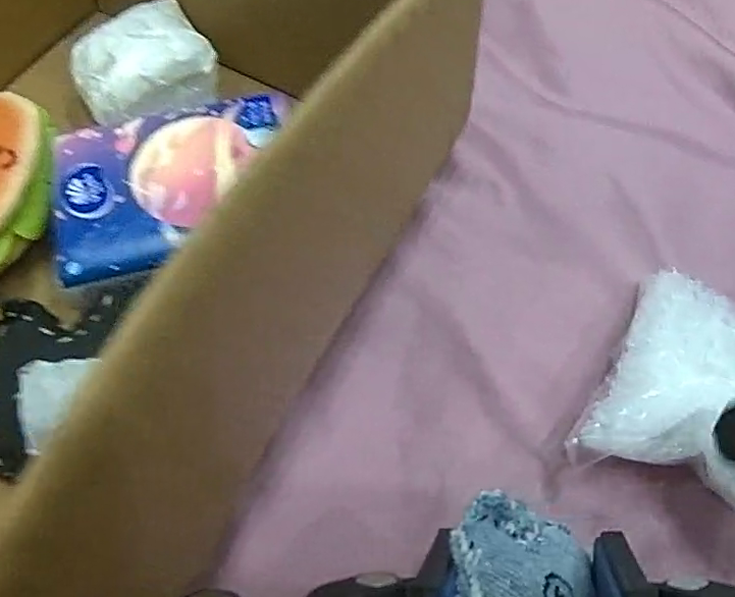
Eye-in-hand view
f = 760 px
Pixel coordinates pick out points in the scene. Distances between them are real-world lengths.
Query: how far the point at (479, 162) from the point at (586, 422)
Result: 101 millimeters
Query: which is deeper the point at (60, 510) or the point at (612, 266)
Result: the point at (612, 266)
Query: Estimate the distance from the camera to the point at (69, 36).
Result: 259 millimeters
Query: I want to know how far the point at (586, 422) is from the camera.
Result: 182 millimeters
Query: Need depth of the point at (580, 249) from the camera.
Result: 231 millimeters
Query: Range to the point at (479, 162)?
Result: 246 millimeters
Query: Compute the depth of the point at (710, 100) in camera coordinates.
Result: 263 millimeters
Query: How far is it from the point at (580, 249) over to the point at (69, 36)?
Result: 201 millimeters
